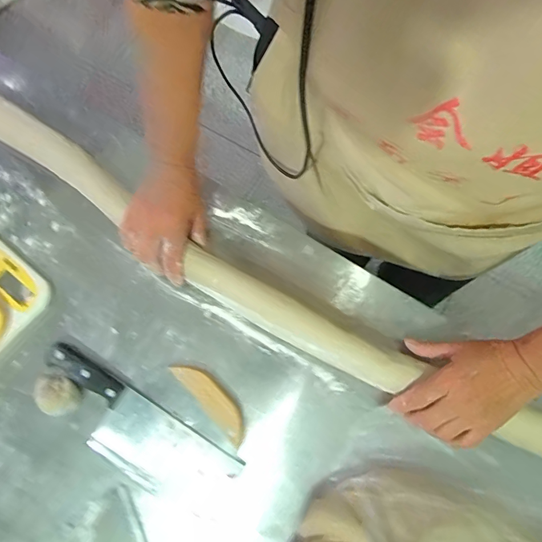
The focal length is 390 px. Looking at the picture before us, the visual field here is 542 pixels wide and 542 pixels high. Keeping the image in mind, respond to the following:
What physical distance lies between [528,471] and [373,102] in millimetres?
550

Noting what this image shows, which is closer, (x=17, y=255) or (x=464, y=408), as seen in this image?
(x=464, y=408)

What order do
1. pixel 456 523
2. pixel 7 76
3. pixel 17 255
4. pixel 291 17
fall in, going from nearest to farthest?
pixel 291 17 < pixel 456 523 < pixel 17 255 < pixel 7 76

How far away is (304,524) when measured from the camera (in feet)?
1.460

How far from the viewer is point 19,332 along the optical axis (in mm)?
497

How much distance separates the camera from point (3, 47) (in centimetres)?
148.7

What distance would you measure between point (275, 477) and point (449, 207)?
1.171 feet

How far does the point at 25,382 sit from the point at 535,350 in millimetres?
587

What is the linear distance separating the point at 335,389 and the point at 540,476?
0.988 feet

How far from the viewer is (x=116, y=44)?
1.558 meters

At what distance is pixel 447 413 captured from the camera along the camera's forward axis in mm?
429

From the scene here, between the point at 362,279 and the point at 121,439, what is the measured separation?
1.225 ft

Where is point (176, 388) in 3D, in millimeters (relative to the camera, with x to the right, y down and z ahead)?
(-118, 146, 485)

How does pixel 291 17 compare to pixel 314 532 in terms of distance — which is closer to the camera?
pixel 291 17

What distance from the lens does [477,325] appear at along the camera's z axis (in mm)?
1309

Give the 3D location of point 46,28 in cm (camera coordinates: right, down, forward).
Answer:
(-88.5, -95.6, 154.0)

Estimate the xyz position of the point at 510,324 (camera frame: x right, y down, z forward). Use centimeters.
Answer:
(77.3, 17.4, 126.1)

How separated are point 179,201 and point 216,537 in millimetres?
393

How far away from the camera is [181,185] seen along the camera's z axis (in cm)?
47.4

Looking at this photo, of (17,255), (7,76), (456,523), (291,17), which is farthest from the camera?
(7,76)

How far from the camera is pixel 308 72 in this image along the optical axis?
25.8cm

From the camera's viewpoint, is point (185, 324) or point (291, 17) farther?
point (185, 324)

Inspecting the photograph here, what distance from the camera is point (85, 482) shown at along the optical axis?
460 mm
